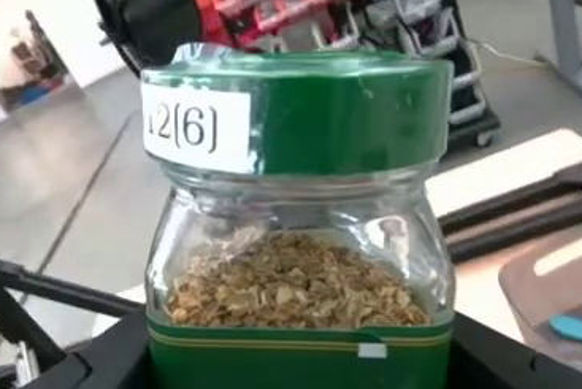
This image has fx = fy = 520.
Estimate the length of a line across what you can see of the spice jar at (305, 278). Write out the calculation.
True size ≈ 4.3 cm
Edges: (146, 280), (452, 277)
Size in pixels = √((452 − 146)² + (280 − 277)²) = 306 px
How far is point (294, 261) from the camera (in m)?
0.07
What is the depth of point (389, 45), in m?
2.06
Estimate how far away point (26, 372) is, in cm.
67.1
